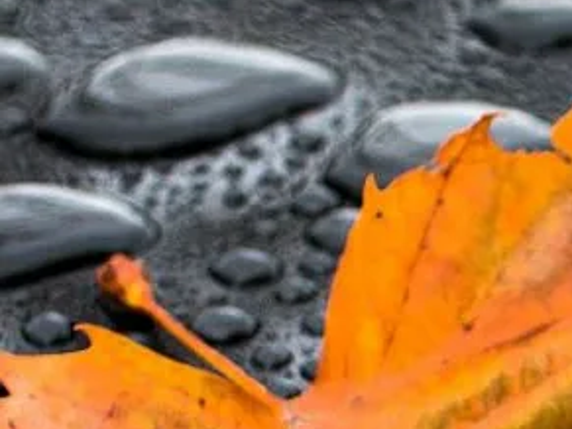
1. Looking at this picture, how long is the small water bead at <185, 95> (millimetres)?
28 mm
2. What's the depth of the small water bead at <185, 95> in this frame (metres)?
0.301 m
